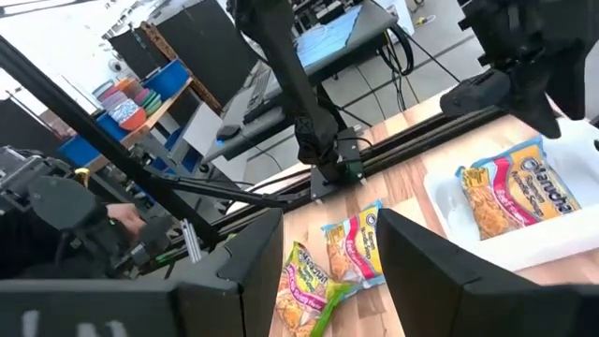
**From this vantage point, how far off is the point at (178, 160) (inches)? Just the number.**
92.9

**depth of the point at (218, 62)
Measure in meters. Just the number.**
3.810

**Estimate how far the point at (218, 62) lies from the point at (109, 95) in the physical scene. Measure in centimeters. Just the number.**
195.8

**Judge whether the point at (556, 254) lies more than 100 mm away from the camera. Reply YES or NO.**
YES.

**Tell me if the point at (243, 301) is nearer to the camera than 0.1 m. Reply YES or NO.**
YES.

